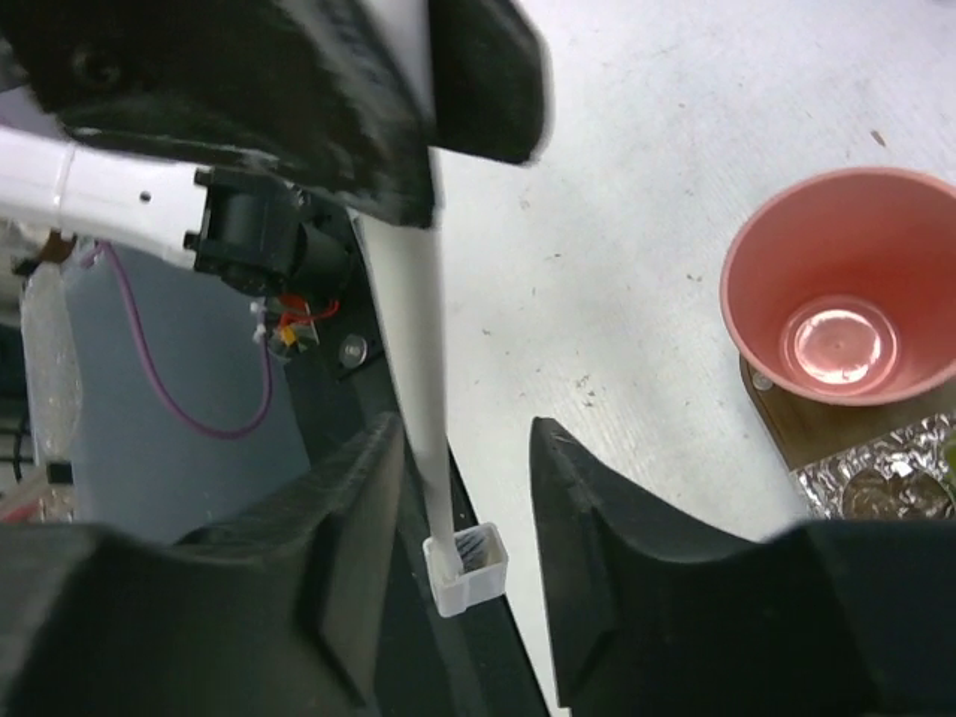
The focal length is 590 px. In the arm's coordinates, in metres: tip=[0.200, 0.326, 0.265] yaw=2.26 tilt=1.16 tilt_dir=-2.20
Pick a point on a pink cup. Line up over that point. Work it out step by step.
Pink cup: at (777, 239)
Where the gripper would land: (673, 465)
Offset right in the picture: about 0.075 m
Offset up in the picture: about 0.088 m
Picture right, in the arm's axes = (cos(yaw), sin(yaw)) = (cos(2.26), sin(2.26)) = (-0.636, 0.772)
Picture up, in the arm's axes = (-sin(yaw), cos(yaw)) = (-0.772, -0.636)
Move = offset right * picture right + offset up * picture up = 0.075 * (-0.636, 0.772) + 0.088 * (-0.772, -0.636) = (-0.116, 0.002) m
Goal = tip + move = (0.200, 0.326) + (-0.116, 0.002) = (0.084, 0.328) m
Distance to move = sqrt((-0.116)^2 + 0.002^2) = 0.116 m
Already lined up (within 0.02 m)? 0.116 >= 0.02, so no
